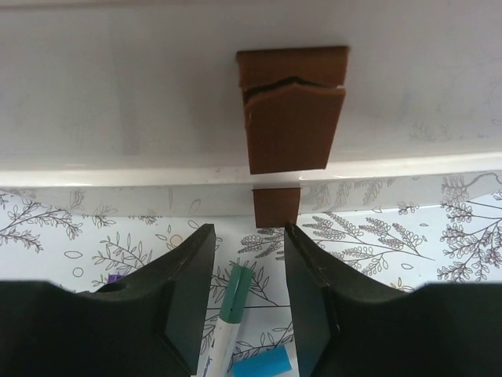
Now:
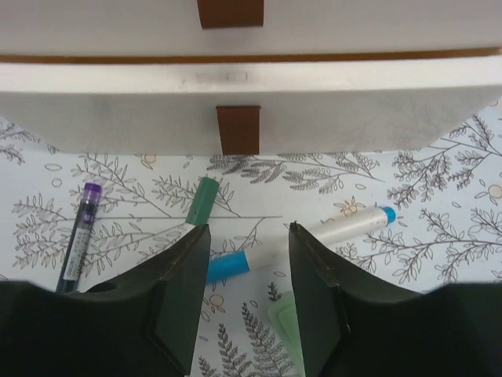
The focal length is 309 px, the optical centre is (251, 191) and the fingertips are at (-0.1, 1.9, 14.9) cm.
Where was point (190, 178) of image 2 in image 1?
[221, 263]
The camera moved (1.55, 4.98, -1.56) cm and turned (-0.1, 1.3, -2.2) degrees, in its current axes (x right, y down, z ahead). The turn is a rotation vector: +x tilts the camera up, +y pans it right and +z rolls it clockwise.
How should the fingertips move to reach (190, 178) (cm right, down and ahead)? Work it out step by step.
Match in image 1: (221, 263)
Lens distortion: small
Without the rotation = (221, 263) rotated by (0.1, -1.3, 2.2) degrees = (211, 261)
Disparity in y = 261 - 178 = 83 px
Pixels from centre = 261 - 191 = 70 px
Depth = (focal length * move down - pixels from centre * move ahead) / disparity = (309 * 4.98 - 70 * (-1.56)) / 83 = (1538.82 - (-109.2)) / 83 = 1648.02 / 83 = 19.9 cm
Right of the camera = (x - centre x) * depth / focal length = (190 - 251) * 19.9 / 309 = -3.9 cm
Down from the camera = (y - centre y) * depth / focal length = (178 - 191) * 19.9 / 309 = -0.8 cm
From the fingertips = (right, down, depth) - fingertips = (-3.9, -0.8, 19.9) - (-0.1, 1.9, 14.9) = (-3.8, -2.7, 5.0) cm
Between the fingers? no
